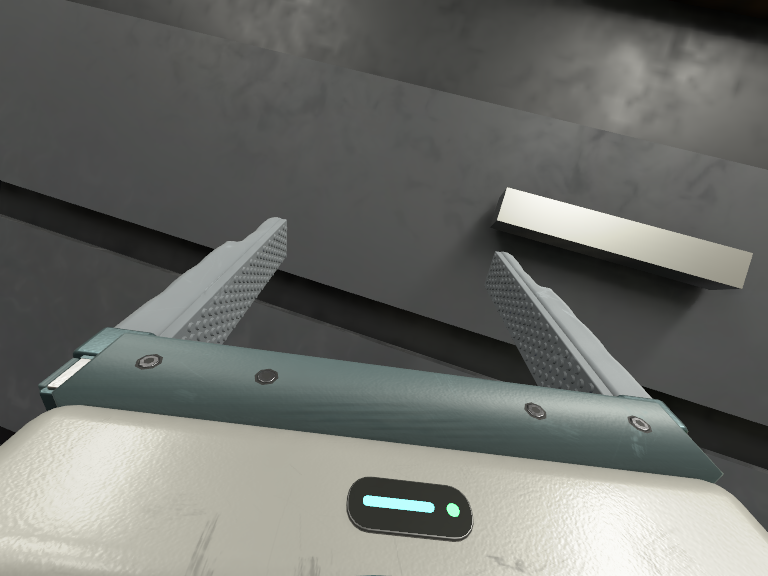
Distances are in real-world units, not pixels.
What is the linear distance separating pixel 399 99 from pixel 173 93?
0.815ft

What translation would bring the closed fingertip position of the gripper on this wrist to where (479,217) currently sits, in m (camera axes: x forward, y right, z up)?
(0.124, 0.090, 0.048)

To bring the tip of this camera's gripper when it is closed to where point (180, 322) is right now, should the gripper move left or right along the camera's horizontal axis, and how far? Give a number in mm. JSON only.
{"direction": "left", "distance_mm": 64}

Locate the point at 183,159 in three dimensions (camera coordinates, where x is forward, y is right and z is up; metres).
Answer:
(0.366, -0.217, 0.139)

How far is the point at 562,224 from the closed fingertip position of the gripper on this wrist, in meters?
0.173

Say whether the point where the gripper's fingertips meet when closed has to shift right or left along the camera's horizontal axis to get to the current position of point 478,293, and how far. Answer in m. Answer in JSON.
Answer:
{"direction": "right", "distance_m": 0.088}

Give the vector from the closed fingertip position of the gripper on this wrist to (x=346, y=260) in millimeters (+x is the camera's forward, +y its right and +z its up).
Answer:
(136, -41, 7)

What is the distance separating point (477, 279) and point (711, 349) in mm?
215

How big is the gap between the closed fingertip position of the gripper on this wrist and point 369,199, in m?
0.153

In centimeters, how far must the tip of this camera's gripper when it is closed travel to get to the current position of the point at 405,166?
16.8

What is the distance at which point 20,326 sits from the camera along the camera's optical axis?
0.379 metres

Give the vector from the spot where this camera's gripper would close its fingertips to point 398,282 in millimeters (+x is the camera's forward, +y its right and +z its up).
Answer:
(129, 11, -15)

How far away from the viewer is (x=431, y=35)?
1.209 feet

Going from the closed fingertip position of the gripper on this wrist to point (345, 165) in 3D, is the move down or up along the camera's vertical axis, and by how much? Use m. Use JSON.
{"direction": "up", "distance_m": 0.104}

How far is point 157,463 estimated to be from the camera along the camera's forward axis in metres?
0.051

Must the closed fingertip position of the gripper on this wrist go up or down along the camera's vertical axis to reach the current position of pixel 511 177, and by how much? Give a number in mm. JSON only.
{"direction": "up", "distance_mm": 86}

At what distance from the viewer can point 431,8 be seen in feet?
1.213

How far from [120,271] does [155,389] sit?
39.2 cm

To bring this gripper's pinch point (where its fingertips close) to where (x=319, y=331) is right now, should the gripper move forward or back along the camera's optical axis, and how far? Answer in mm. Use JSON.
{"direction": "forward", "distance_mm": 136}

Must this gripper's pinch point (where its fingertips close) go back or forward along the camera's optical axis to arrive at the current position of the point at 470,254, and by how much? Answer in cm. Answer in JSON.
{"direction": "forward", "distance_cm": 12.3}
